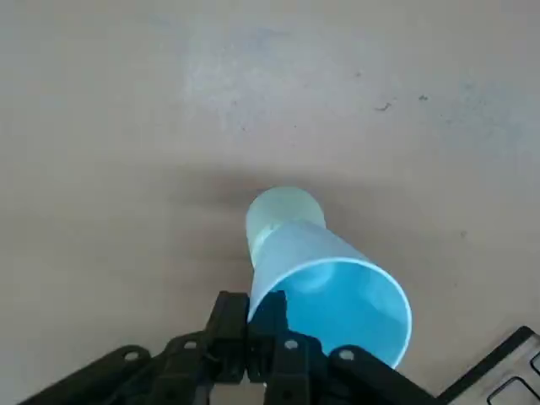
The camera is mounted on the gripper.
(1) If you stretched a string from the spot at pixel column 276, row 48 straight to the spot at pixel column 306, row 38, how long would it be? Report lengths in centimetres.
Solution: Approximately 2.7 centimeters.
(2) What's the camera depth reading for the spot at pixel column 276, row 48? Report lengths in centimetres.
Solution: Approximately 27.3 centimeters.
(3) camera to the spot at pixel column 172, row 297 distance pls
Report lengths in centimetres.
Solution: Approximately 32.1 centimeters.
(4) depth from camera for the spot at pixel column 306, row 38
Report lengths in centimetres.
Solution: Approximately 27.2 centimeters.
(5) Say how far the spot at pixel column 378, row 232 is from the spot at pixel column 247, row 161. Report lengths in centimetres.
Solution: Approximately 14.1 centimeters.
